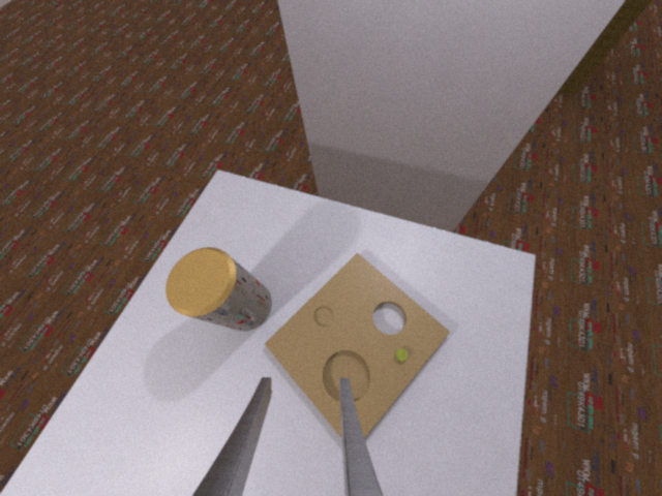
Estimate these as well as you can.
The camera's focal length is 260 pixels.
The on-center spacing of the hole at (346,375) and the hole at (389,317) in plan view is 8 cm.
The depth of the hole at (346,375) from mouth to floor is 1 cm.
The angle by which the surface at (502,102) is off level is 90 deg.
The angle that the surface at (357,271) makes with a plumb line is 90 deg.
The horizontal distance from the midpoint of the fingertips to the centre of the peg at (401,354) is 8 cm.
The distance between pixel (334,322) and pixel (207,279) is 15 cm.
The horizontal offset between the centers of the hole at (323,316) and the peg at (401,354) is 10 cm.
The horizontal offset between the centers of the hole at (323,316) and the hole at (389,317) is 8 cm.
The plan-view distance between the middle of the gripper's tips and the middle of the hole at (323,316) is 6 cm.
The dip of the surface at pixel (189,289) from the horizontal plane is 0 deg.
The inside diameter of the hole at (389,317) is 4 cm.
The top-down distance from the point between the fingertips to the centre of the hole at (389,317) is 9 cm.
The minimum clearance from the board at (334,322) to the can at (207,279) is 2 cm.
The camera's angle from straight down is 25 deg.
